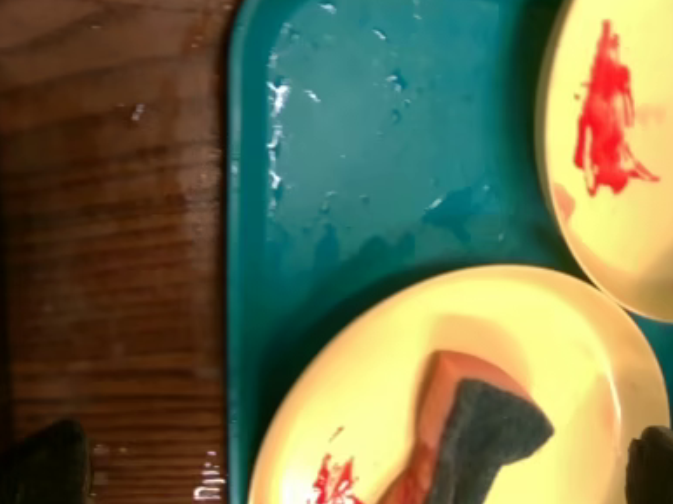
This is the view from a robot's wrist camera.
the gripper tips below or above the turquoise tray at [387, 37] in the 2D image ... Below.
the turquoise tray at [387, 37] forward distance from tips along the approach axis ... 5.9 in.
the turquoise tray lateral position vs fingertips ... Right by 0.4 in.
